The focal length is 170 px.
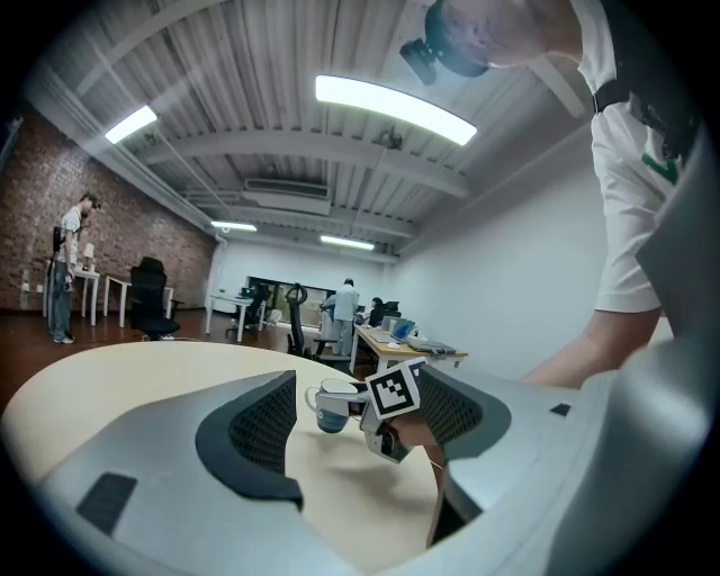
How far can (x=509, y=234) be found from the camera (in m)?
1.44

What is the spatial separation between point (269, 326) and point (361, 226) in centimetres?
382.0

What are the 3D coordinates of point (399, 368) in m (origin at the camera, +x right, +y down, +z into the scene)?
(0.061, 0.117, 0.220)

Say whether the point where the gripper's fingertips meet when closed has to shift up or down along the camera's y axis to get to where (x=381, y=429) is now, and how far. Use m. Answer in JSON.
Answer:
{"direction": "down", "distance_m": 0.165}

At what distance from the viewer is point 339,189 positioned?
9.539 ft

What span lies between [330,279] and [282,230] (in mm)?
2127

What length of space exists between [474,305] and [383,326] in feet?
3.98

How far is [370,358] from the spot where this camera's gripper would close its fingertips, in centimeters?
331.6

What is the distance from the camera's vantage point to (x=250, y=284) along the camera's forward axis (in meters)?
4.81

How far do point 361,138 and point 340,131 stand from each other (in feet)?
0.93

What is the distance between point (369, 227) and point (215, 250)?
504.0cm

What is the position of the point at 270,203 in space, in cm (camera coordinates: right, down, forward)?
(-167.2, -159.8, 290.8)

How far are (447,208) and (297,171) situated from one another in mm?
2614

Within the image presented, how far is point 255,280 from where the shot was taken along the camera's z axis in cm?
484.2

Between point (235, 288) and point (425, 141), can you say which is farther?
point (235, 288)

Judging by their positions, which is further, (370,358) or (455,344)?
(370,358)

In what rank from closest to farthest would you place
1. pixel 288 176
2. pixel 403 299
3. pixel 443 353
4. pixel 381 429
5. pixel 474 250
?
pixel 381 429 < pixel 443 353 < pixel 474 250 < pixel 288 176 < pixel 403 299

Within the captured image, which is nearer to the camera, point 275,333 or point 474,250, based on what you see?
point 474,250

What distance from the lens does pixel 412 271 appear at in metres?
3.78

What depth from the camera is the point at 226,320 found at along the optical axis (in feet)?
13.30

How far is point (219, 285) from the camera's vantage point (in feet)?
15.20

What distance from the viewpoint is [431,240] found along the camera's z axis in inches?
123.08

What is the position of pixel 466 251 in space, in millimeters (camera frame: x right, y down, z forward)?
(1568, -483, 2161)

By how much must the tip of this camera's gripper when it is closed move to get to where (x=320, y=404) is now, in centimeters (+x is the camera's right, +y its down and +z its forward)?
(-7.5, 16.6, 16.1)

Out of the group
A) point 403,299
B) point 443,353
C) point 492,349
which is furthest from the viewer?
point 403,299

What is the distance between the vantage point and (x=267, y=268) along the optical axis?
16.084 feet

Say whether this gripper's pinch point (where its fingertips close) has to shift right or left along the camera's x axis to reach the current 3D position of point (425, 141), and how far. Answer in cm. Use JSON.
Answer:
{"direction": "right", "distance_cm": 81.8}
